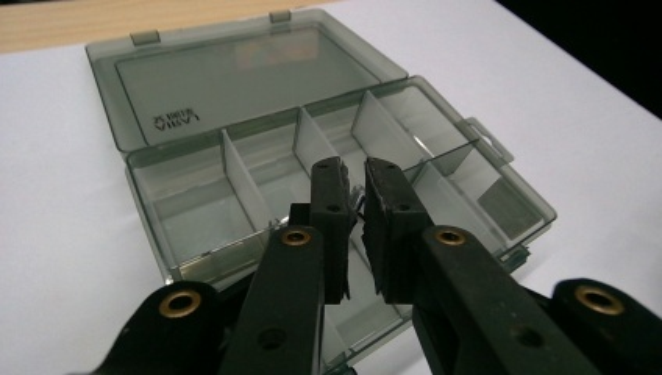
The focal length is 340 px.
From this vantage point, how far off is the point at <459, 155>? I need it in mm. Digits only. 217
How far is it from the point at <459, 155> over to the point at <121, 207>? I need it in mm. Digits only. 205
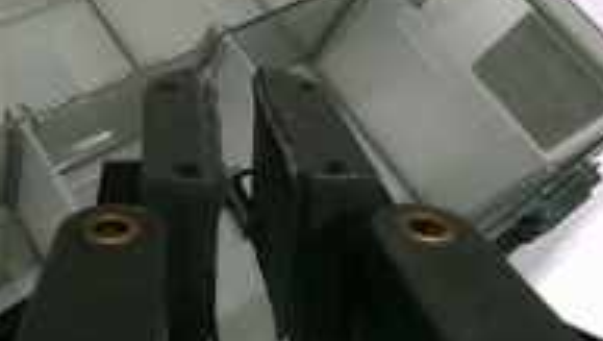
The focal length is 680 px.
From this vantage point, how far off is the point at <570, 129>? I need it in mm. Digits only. 196
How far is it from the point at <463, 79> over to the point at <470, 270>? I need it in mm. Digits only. 105
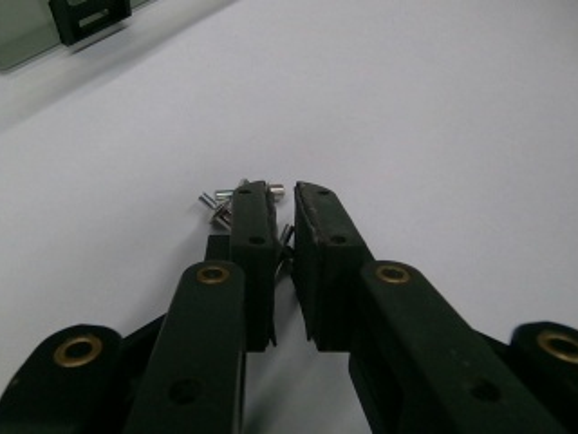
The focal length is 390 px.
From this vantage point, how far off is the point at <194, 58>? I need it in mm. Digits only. 144
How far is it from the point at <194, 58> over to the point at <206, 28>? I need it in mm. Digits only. 19
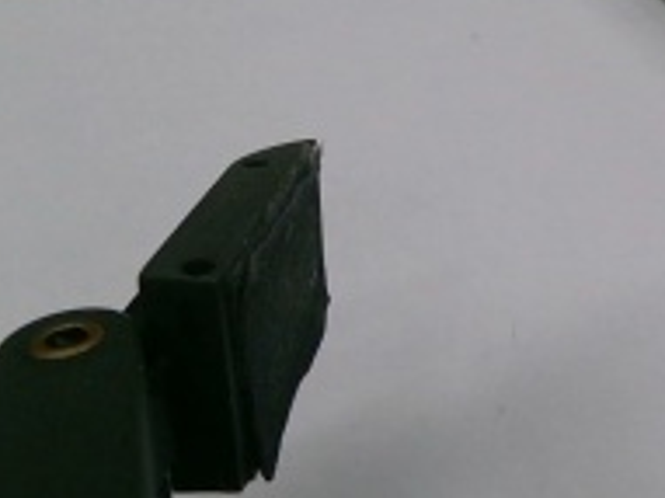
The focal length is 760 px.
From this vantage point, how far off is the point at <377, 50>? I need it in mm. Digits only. 251
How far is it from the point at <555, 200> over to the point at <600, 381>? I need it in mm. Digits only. 57
